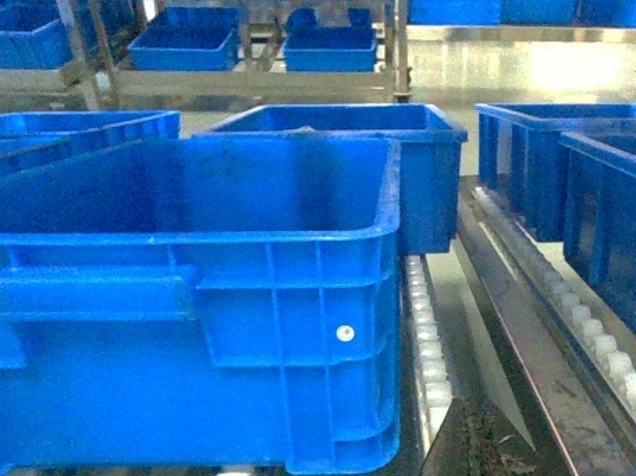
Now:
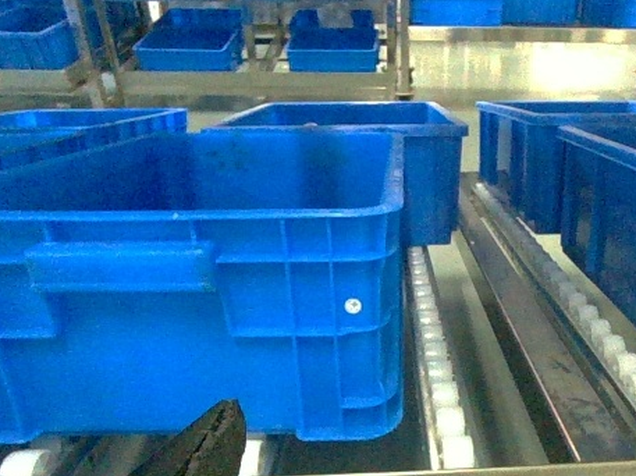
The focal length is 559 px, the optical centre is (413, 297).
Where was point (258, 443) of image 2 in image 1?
[245, 475]
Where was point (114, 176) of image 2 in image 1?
[99, 185]
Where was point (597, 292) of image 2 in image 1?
[602, 306]
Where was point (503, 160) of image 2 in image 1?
[503, 164]
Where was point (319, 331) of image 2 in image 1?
[309, 361]
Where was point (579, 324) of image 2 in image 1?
[584, 341]
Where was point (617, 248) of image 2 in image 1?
[622, 259]
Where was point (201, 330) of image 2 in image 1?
[182, 359]
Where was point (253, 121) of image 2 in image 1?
[247, 126]
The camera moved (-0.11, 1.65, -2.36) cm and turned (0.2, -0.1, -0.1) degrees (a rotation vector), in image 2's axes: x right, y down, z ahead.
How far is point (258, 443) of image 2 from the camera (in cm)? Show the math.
In image 1: (245, 475)
Lens distortion: small
With the camera's turn undone = (245, 475) rotated by (-0.2, 0.1, 0.1) degrees = (246, 477)
Shift in y = 477 - 443 = 34 px
Pixels from centre = 477 - 297 = 180 px
Depth = (focal length · move down - pixels from centre · move ahead) / shift = (559 · 1.65 - 180 · (-2.36)) / 34 = (922.35 - (-424.8)) / 34 = 1347.15 / 34 = 39.6 cm
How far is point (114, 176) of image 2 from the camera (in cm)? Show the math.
In image 1: (99, 185)
Lens distortion: small
With the camera's turn undone = (99, 185) rotated by (-0.2, 0.1, 0.1) degrees = (101, 187)
Shift in x = 101 - 114 = -13 px
Pixels from centre = 101 - 413 = -312 px
Depth = (focal length · move right - pixels from centre · move ahead) / shift = (559 · (-0.11) - (-312) · (-2.36)) / (-13) = (-61.49 - 736.32) / (-13) = -797.81 / (-13) = 61.4 cm
